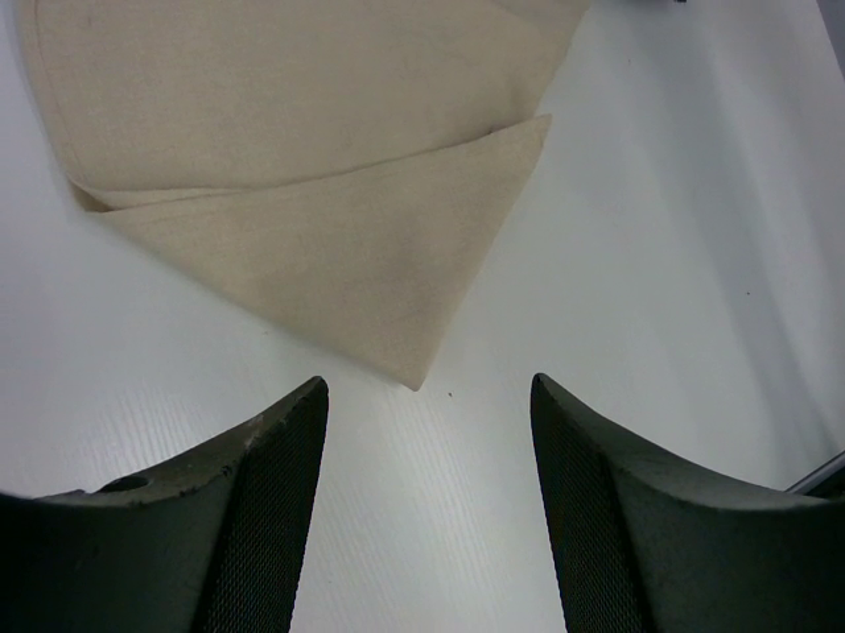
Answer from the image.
Where does the two-layered napkin at (x=330, y=172) sit, left or right, with respect to the gripper?
A: right
B: left
B
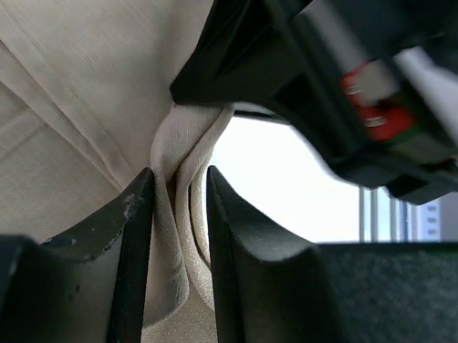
Where does the napkin at (x=21, y=46) sit, left or right, with respect to the gripper?
A: right
B: left
B
